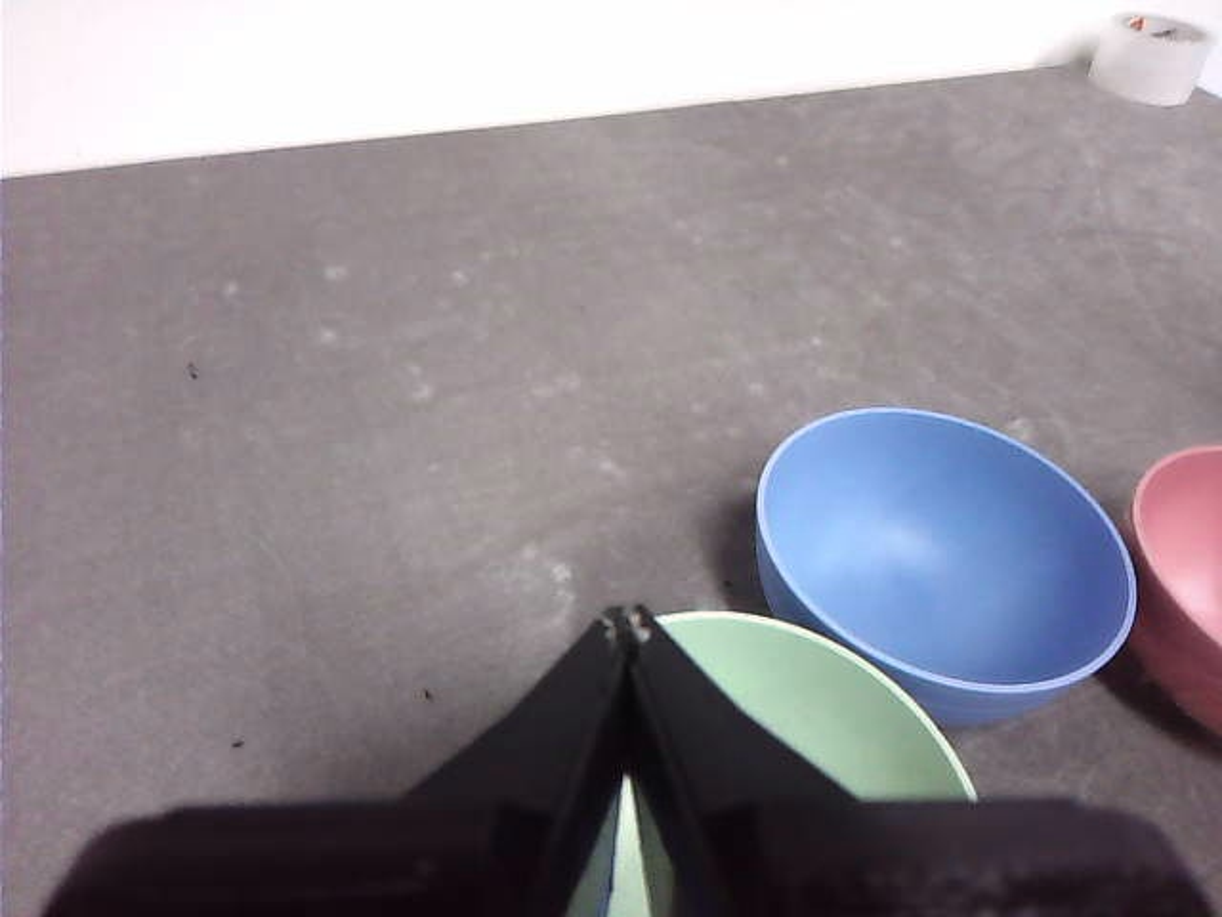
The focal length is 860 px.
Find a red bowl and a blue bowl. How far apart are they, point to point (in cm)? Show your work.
Red bowl: at (1177, 501), depth: about 42.8 cm
Blue bowl: at (923, 539), depth: about 43.0 cm
Offset across the image: about 12.5 cm
Depth offset = 43.0 - 42.8 = 0.2 cm
Straight-line distance = sqrt(offset across the image^2 + depth offset^2) = sqrt(12.5^2 + 0.2^2) = 12.5 cm
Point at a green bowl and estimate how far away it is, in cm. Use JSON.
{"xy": [816, 696], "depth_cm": 31.7}
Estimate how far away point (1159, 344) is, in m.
0.598
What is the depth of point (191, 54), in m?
0.638
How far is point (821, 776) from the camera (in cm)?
8.4
